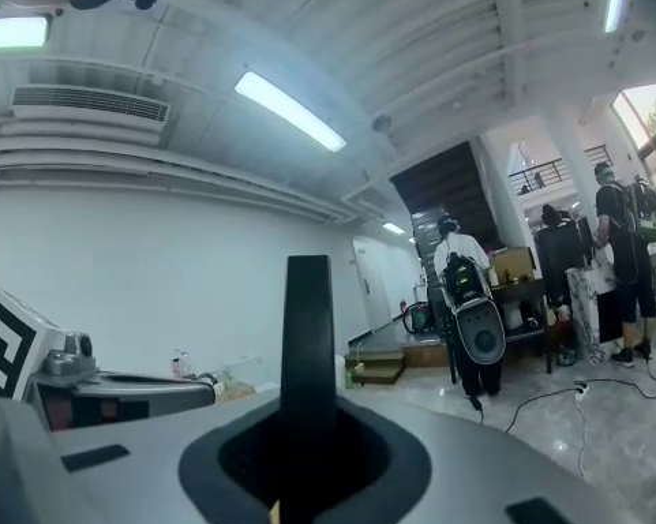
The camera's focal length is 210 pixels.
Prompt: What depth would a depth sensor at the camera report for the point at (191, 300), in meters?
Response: 1.58 m

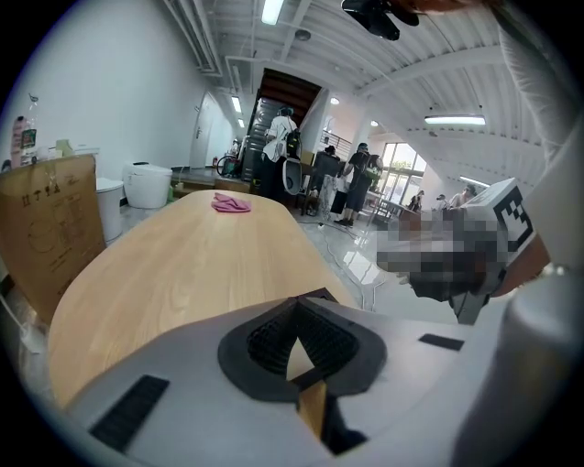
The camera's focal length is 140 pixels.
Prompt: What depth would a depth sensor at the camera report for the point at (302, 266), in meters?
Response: 0.29 m

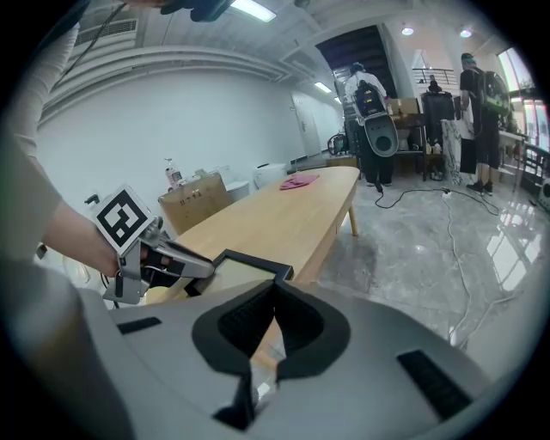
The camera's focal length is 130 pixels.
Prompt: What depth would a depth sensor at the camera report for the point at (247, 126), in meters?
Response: 2.02 m

